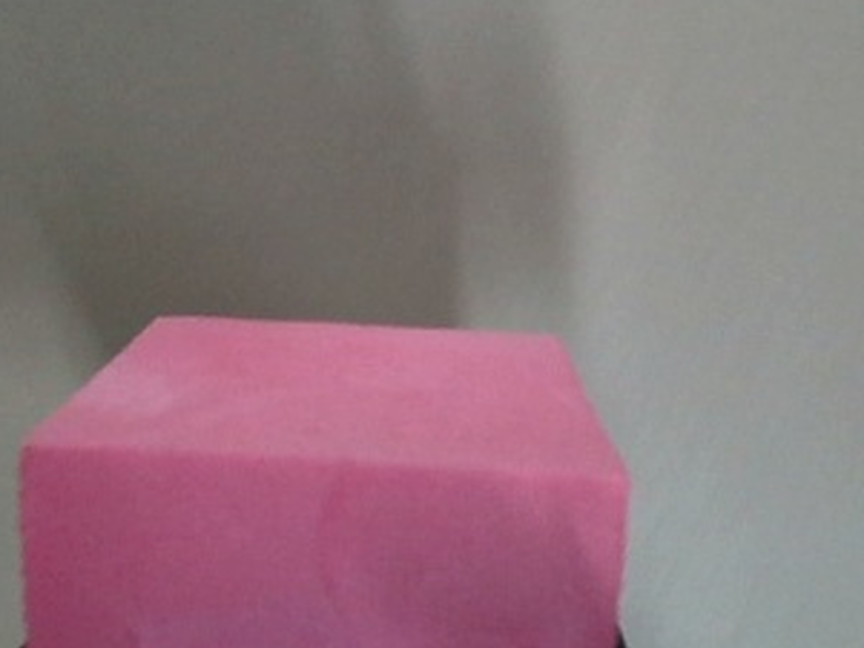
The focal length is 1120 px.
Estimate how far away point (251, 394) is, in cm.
12.7
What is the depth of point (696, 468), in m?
0.215
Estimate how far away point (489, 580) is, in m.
0.109
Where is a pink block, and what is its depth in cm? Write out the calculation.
Location: (328, 546)
Endpoints: (27, 610), (615, 610)
Apparent size = 615 - 27 = 588 px
Physical size ~ 5.8 cm
Distance = focal length * physical size / apparent size = 1120 * 5.8 / 588 = 11.0 cm
